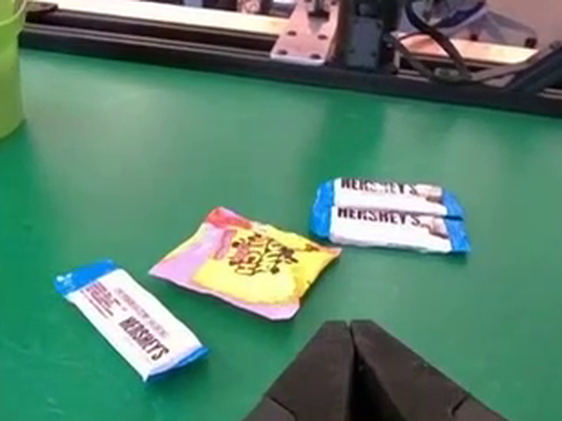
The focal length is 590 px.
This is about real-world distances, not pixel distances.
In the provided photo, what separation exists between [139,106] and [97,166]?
0.314ft

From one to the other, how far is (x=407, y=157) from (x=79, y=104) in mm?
265

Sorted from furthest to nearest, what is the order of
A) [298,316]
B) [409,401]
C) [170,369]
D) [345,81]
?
[345,81], [298,316], [170,369], [409,401]

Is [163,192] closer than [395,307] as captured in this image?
No

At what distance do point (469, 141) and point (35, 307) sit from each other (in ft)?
1.113

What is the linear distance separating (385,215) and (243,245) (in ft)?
0.309

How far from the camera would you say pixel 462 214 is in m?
0.375

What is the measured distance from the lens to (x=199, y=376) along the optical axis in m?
0.267

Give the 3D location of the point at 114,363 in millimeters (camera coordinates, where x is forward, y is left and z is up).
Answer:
(270, 77, -71)

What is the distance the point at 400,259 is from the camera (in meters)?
0.342

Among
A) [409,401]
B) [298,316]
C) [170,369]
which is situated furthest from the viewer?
[298,316]

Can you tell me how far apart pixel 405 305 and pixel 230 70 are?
31.9 cm

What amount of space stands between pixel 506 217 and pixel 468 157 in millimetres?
79

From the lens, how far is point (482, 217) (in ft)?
1.248

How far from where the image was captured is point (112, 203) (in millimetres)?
376

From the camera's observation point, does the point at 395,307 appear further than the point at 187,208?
No

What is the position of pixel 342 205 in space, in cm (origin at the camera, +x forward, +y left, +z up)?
(37.4, -3.9, 0.3)

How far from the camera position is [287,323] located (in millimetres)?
297

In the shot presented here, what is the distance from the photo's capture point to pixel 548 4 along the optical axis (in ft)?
11.185

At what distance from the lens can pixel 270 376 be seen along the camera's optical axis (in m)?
0.268

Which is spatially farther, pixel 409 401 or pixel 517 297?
pixel 517 297

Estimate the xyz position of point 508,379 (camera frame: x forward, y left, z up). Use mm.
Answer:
(271, -108, -80)

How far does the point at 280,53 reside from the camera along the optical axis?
551mm
